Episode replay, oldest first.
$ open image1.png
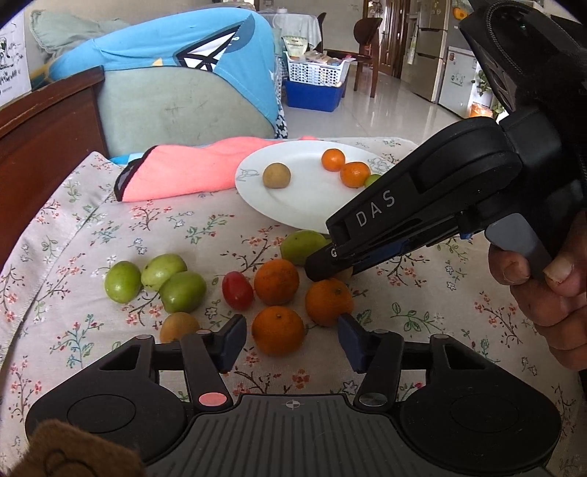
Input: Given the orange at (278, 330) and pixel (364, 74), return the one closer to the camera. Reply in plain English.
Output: Closer: the orange at (278, 330)
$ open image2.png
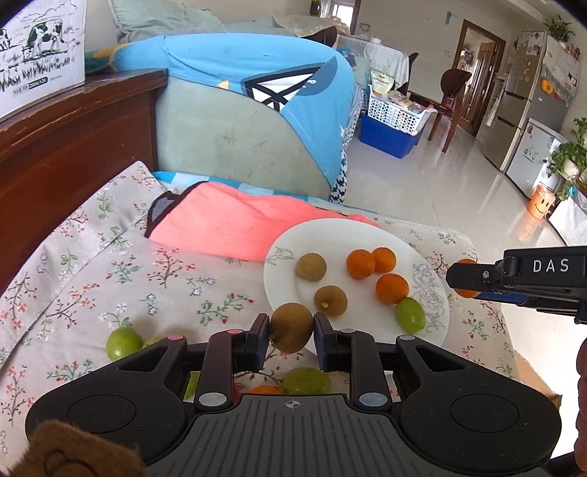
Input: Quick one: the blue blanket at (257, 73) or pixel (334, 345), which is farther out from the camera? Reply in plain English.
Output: The blue blanket at (257, 73) is further away.
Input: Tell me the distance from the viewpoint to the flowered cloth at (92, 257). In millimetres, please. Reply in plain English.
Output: Maybe 261 millimeters.
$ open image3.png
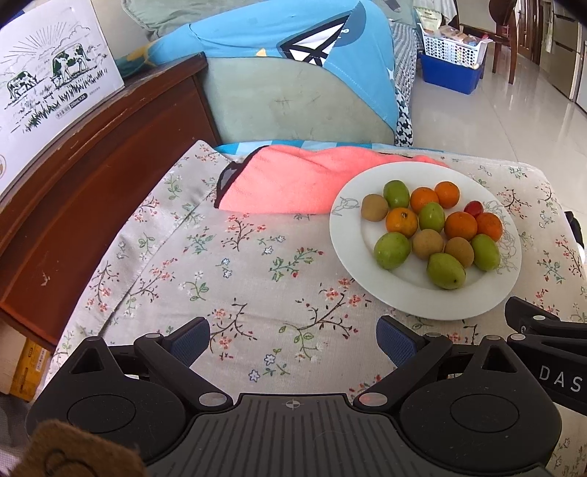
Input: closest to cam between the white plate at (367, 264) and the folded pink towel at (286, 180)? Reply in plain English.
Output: The white plate, by the look of it.
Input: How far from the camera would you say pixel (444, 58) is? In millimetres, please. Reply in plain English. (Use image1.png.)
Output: Pixel (444, 58) sits about 2046 millimeters away.
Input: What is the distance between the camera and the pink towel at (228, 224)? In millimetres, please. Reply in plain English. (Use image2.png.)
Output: 301 millimeters from the camera.
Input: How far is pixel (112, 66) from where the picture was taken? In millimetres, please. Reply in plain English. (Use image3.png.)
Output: Its depth is about 264 millimeters.
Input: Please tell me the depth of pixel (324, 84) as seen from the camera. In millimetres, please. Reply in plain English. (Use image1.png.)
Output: I'd estimate 1527 millimeters.
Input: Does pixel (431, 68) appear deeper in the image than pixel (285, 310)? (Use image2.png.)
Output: Yes
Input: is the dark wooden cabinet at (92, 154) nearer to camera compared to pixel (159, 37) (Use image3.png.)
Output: Yes
